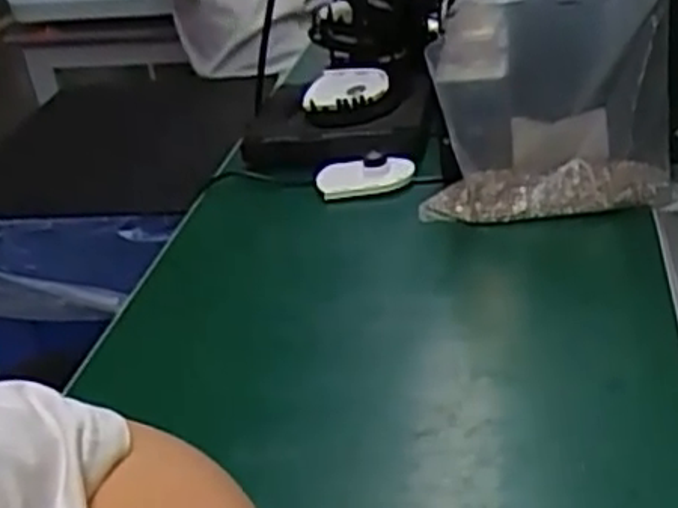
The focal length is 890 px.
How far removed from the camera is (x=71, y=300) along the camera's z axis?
1138 mm

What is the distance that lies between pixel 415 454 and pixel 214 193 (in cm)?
37.1

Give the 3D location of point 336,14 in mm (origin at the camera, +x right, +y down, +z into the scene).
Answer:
(0, -225, 876)

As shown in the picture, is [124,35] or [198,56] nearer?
[198,56]

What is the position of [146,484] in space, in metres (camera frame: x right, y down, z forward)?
(-0.068, 0.083, 0.316)

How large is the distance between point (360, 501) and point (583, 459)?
0.353 ft

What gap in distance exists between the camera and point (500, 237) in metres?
0.626

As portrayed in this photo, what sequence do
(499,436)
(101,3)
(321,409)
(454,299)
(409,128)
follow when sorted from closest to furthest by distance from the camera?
(499,436) → (321,409) → (454,299) → (409,128) → (101,3)

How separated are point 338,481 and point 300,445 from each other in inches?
1.45

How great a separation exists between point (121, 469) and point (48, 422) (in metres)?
0.031

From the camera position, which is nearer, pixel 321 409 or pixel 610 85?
pixel 321 409

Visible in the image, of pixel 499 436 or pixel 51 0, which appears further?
pixel 51 0

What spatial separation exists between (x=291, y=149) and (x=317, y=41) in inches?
6.80

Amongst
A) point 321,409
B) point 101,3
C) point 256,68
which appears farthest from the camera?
point 101,3

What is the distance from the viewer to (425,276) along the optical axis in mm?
585

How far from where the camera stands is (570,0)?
1.955 feet

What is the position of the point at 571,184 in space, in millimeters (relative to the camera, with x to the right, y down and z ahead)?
(166, -49, 628)

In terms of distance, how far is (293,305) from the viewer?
58.6 cm

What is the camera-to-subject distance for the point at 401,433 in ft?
1.456

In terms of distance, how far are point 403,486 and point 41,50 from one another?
6.719ft

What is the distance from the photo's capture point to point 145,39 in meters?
2.061

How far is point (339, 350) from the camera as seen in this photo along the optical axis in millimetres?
530

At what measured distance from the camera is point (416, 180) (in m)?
0.703
